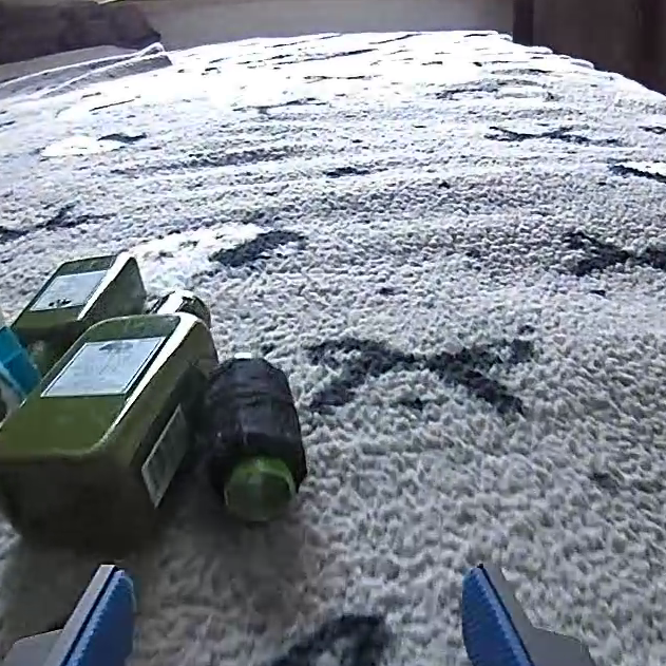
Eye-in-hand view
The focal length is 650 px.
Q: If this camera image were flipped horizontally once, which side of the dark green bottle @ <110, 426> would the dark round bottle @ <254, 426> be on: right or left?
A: left
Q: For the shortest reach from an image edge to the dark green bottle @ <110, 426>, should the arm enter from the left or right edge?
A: left
